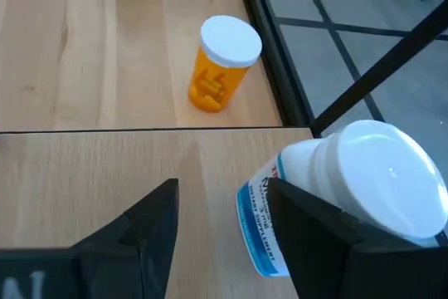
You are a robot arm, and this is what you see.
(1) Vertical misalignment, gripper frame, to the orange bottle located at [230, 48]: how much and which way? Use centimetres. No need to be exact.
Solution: 6 centimeters up
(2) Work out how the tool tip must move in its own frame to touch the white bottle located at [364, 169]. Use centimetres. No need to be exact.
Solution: 4 centimeters to the right, 2 centimeters up, 3 centimeters back
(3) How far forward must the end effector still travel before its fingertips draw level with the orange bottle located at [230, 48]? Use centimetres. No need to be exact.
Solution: ~10 centimeters
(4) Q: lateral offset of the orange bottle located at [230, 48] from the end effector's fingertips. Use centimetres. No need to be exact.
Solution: 1 centimeter to the right
